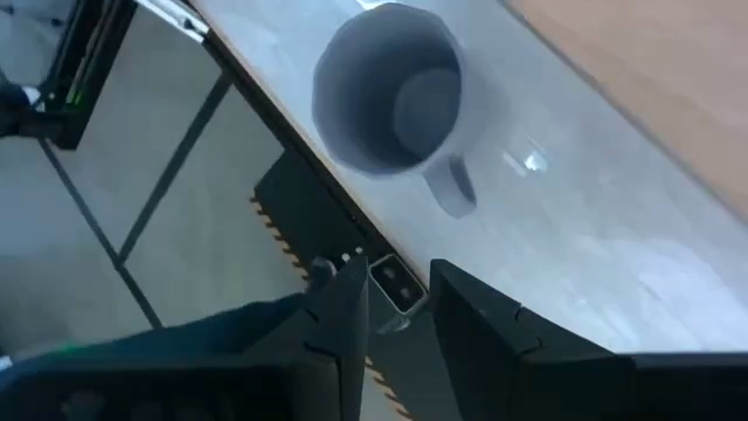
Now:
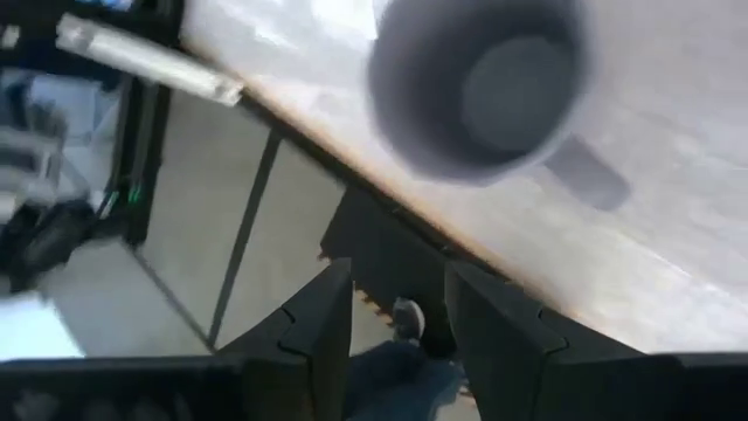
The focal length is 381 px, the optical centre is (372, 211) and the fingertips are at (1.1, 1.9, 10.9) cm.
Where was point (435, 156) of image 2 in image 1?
[359, 153]
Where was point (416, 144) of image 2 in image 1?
[345, 142]
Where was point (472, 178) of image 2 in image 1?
[382, 173]
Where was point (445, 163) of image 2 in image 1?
[365, 159]
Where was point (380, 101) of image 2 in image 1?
[323, 103]
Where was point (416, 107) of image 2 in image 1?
[352, 111]
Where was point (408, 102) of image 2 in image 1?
[345, 106]
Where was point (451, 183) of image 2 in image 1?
[366, 174]
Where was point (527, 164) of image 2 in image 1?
[417, 169]
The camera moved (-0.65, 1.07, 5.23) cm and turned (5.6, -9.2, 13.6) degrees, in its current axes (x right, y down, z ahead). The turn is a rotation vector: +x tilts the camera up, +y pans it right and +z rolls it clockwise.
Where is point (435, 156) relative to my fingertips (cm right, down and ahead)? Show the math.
In image 1: (359, 153)
Lens distortion: small
With the camera's turn undone = (359, 153) rotated by (-5.6, 9.2, -13.6) degrees = (411, 188)
Shift in y = 188 - 156 = 32 px
Pixels from centre = 188 - 211 = -23 px
Depth = (focal length * move down - pixels from centre * move ahead) / shift = (381 * 1.07 - (-23) * 5.23) / 32 = (407.67 - (-120.29)) / 32 = 527.96 / 32 = 16.5 cm
Right of the camera = (x - centre x) * depth / focal length = (435 - 372) * 16.5 / 381 = 2.7 cm
Down from the camera = (y - centre y) * depth / focal length = (156 - 211) * 16.5 / 381 = -2.4 cm
Offset = (right, down, depth) - fingertips = (2.7, -2.4, 16.5) - (1.1, 1.9, 10.9) = (1.6, -4.3, 5.6) cm
Is that point where the fingertips would close? no
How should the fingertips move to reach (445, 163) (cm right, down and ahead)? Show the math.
In image 1: (365, 159)
Lens distortion: small
With the camera's turn undone = (365, 159) rotated by (-5.6, 9.2, -13.6) degrees = (418, 192)
Shift in y = 192 - 163 = 29 px
Pixels from centre = 192 - 211 = -19 px
Depth = (focal length * move down - pixels from centre * move ahead) / shift = (381 * 1.07 - (-19) * 5.23) / 29 = (407.67 - (-99.37)) / 29 = 507.04 / 29 = 17.5 cm
Right of the camera = (x - centre x) * depth / focal length = (445 - 372) * 17.5 / 381 = 3.4 cm
Down from the camera = (y - centre y) * depth / focal length = (163 - 211) * 17.5 / 381 = -2.2 cm
Offset = (right, down, depth) - fingertips = (3.4, -2.2, 17.5) - (1.1, 1.9, 10.9) = (2.3, -4.1, 6.6) cm
Is that point where the fingertips would close? no
